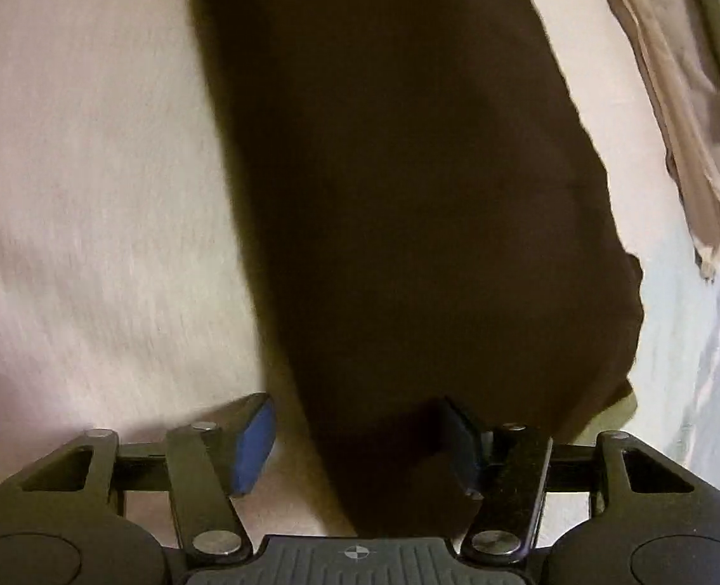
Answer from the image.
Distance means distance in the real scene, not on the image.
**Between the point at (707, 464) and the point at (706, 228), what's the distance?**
Roughly 0.389 m in a straight line.

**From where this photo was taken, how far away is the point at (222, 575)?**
Somewhere near 0.051 m.

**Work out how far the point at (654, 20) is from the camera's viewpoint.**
Approximately 0.516 m.

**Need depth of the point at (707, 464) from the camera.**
About 0.591 m from the camera.

